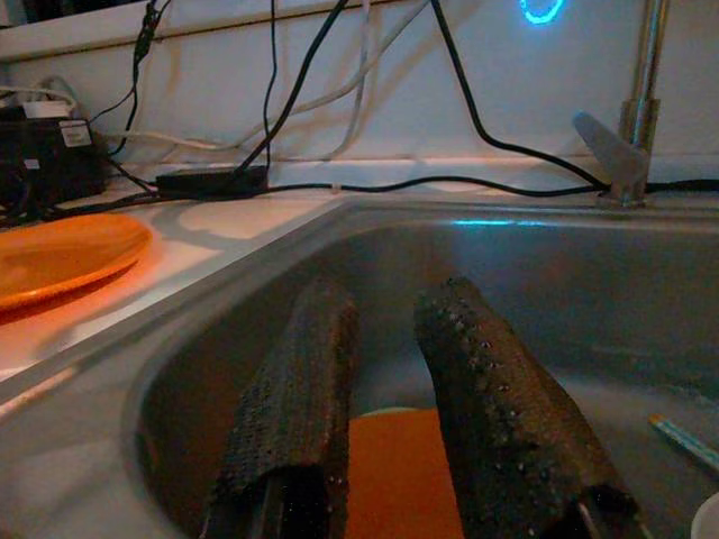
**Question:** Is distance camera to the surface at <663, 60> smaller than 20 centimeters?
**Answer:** no

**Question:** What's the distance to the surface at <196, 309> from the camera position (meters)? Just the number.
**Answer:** 0.26

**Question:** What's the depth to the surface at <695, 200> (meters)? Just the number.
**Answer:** 0.39

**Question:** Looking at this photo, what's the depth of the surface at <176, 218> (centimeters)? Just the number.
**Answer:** 49

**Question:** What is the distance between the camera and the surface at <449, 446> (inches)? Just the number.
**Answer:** 3

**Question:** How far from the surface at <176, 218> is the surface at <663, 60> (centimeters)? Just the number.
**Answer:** 49

